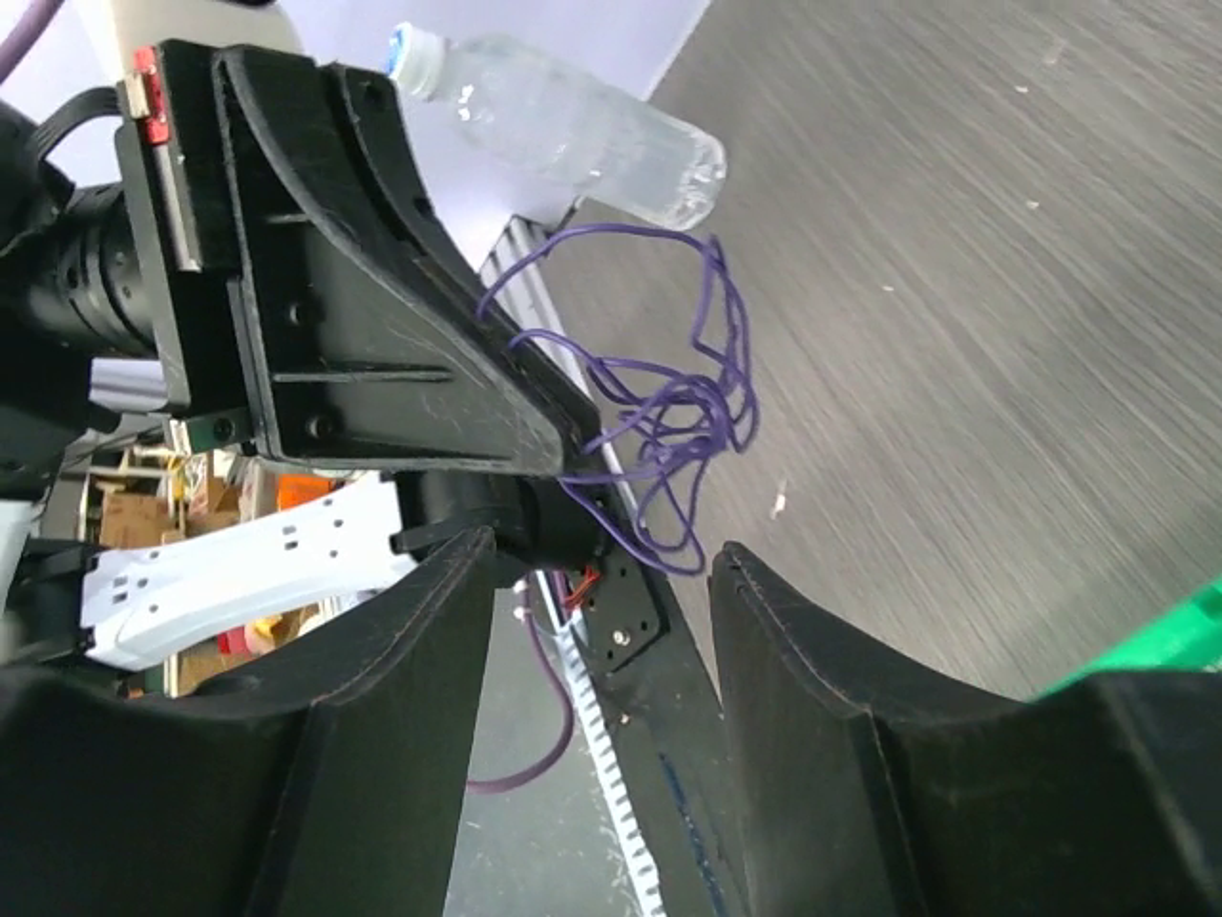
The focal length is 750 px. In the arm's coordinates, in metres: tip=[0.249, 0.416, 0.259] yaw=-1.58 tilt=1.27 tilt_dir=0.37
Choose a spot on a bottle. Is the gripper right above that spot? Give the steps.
Bottle: at (562, 125)
Where the gripper would land: (1065, 585)
Gap right in the picture ≈ -0.178 m
Gap up in the picture ≈ 0.250 m
Picture right, in the arm's axes = (cos(yaw), sin(yaw)) = (cos(-1.58), sin(-1.58)) = (-0.009, -1.000)
Picture up, in the arm's axes = (-sin(yaw), cos(yaw)) = (1.000, -0.009)
Move = gap right × picture right + gap up × picture up = -0.178 × (-0.009, -1.000) + 0.250 × (1.000, -0.009) = (0.252, 0.176) m
New position = tip + move = (0.249, 0.416) + (0.252, 0.176) = (0.501, 0.592) m
Distance to move = √(0.252² + 0.176²) = 0.307 m
Lined up (within 0.02 m)? 0.307 ≥ 0.02, so no
